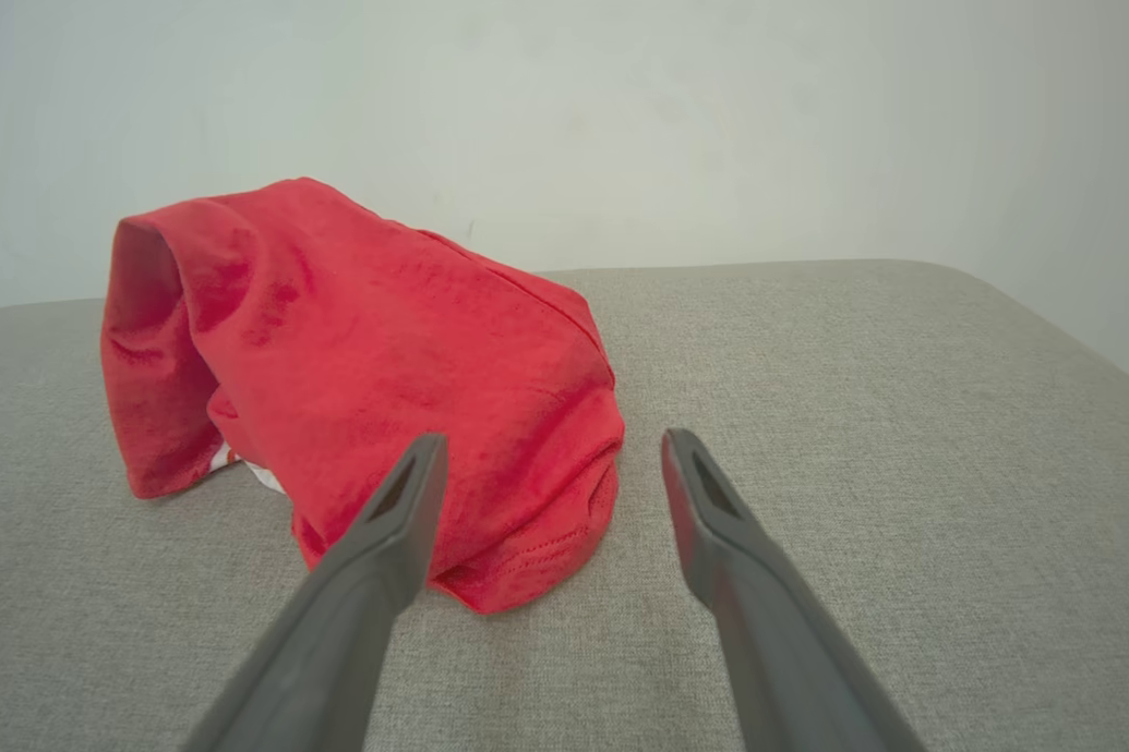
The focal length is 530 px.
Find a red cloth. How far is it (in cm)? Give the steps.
Pixel: (317, 336)
Edges: (109, 291), (615, 496)
Size in pixels = sqrt((615 - 109)**2 + (496 - 291)**2) = 546 px
True size ~ 21.8 cm
Distance from the camera = focal length * true size / size in pixels = 530 * 21.8 / 546 = 21.2 cm
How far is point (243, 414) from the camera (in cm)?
18.3
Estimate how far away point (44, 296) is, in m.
0.666
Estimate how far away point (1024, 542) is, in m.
0.202
